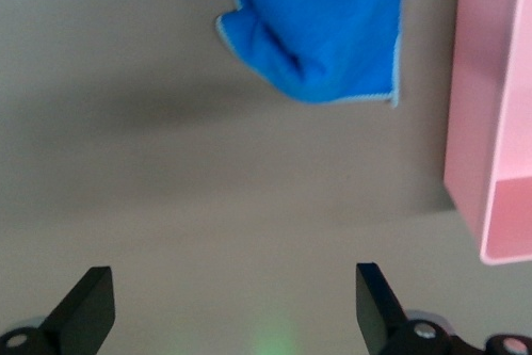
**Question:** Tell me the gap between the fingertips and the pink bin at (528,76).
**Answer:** 362mm.

